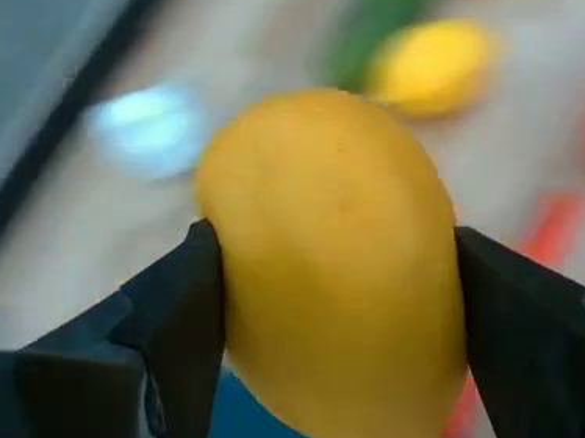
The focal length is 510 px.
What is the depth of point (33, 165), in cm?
33.0
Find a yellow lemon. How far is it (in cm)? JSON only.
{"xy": [432, 66], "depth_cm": 26.6}
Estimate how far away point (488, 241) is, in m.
0.096
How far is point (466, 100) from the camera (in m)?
0.282
